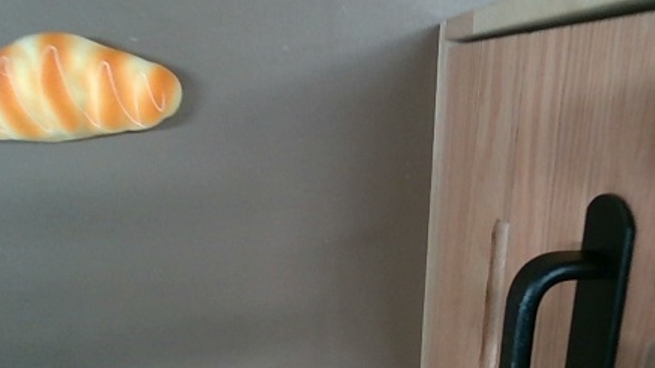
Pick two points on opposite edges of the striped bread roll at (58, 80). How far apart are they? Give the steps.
Actual size ≈ 6.4 cm
Endpoints: (58, 33), (58, 141)
Size in pixels = 141 − 33 = 108 px
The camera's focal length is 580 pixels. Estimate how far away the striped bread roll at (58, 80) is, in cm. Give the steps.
Depth = focal length × actual size / size in pixels = 580 × 6.4 / 108 = 34.4 cm
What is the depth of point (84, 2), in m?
0.366
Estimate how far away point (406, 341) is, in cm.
48.5
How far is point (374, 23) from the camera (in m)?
0.405
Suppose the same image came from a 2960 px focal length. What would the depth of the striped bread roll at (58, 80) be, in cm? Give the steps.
Depth = focal length × actual size / size in pixels = 2960 × 6.4 / 108 = 175.4 cm
